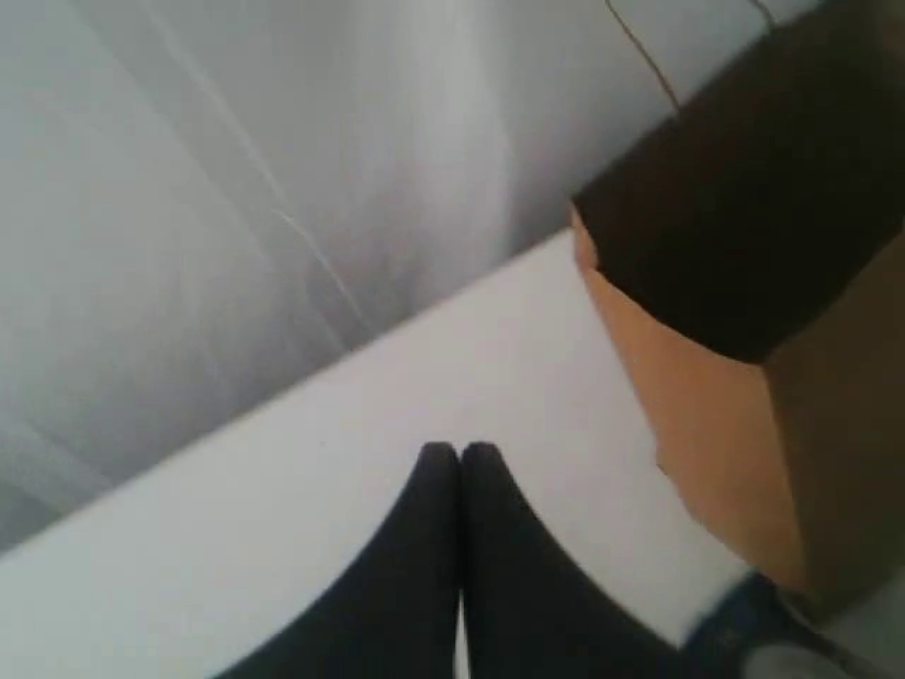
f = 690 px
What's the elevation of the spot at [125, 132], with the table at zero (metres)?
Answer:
roughly 0.251 m
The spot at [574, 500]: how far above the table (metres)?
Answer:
roughly 0.000 m
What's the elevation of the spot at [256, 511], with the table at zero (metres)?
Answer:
roughly 0.000 m
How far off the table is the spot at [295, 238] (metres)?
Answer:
roughly 0.102 m
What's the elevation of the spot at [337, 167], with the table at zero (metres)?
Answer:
roughly 0.145 m
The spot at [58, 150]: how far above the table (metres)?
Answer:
roughly 0.261 m
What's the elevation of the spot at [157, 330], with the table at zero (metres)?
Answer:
roughly 0.081 m
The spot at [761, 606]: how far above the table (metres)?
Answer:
roughly 0.027 m
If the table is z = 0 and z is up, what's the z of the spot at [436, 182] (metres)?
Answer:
roughly 0.085 m
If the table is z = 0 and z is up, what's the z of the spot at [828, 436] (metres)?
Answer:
roughly 0.181 m
